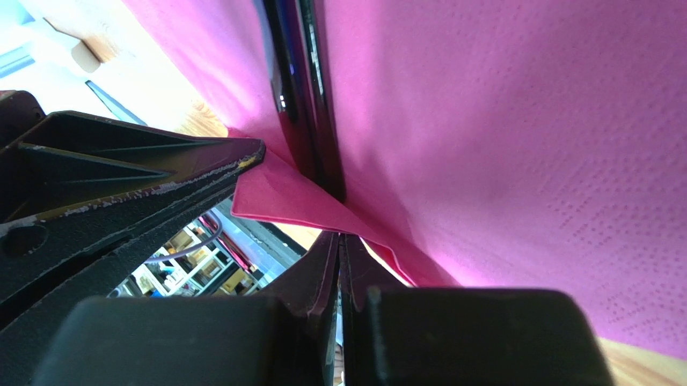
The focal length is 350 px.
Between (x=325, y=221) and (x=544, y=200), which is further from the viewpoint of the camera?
(x=325, y=221)

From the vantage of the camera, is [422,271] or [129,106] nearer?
[422,271]

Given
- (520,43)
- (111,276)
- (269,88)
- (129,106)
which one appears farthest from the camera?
(129,106)

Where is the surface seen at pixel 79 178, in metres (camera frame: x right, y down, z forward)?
(-0.093, -0.005, 0.122)

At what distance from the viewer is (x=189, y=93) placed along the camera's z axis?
0.24 m

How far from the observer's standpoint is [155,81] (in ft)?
0.91

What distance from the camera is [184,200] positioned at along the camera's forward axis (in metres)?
0.12

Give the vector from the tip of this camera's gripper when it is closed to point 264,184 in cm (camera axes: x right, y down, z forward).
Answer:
(-2.9, -2.0, -1.1)

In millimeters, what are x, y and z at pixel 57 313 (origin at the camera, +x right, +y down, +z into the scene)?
(-84, 36, 102)

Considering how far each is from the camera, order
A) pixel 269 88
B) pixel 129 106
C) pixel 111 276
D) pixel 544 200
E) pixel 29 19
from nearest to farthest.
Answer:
pixel 544 200
pixel 111 276
pixel 269 88
pixel 129 106
pixel 29 19

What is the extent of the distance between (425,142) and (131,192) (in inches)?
3.63

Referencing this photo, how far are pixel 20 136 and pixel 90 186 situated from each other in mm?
30

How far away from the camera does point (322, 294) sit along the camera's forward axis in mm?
79

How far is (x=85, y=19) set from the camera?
0.30 m

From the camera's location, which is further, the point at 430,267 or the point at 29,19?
the point at 29,19

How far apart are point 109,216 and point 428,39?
0.10 m

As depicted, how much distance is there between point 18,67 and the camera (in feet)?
1.56

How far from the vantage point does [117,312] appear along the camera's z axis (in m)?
0.03

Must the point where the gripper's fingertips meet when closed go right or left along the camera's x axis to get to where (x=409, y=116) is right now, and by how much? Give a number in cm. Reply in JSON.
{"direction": "right", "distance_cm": 2.0}

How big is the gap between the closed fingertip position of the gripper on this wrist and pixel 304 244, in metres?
0.19

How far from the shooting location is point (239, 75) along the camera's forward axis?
150 mm

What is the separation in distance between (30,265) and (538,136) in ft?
0.43

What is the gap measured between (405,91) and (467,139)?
0.02m

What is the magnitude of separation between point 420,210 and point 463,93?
5.8cm

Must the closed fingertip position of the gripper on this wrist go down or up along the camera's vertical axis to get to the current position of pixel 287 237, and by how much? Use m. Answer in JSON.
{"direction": "down", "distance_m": 0.032}

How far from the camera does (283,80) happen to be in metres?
0.12

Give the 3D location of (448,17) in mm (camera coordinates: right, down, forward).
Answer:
(22, -34, 68)
